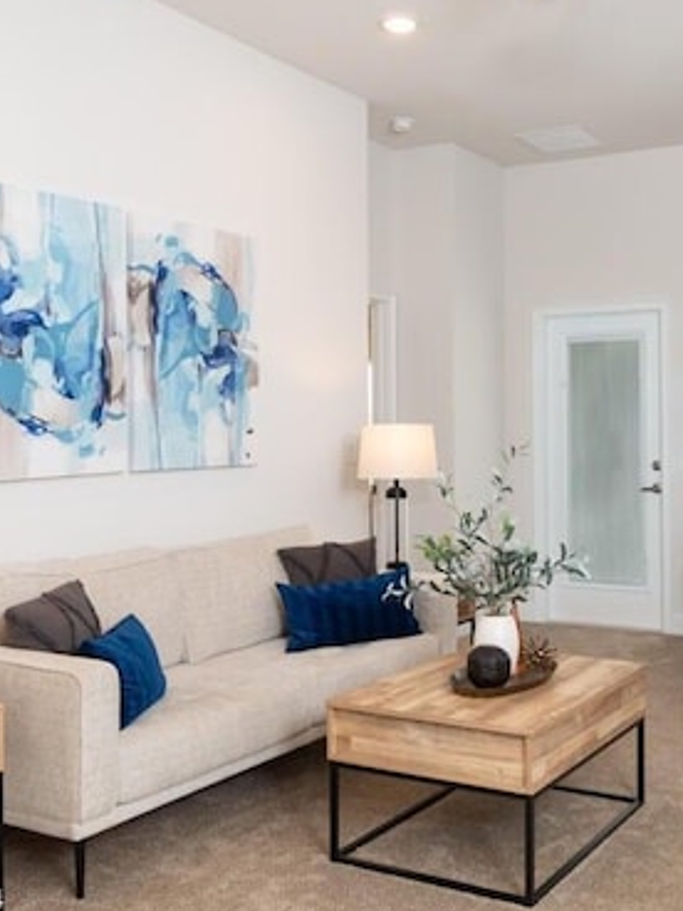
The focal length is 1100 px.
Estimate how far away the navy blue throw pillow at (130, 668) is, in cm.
329.5
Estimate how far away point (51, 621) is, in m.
3.316
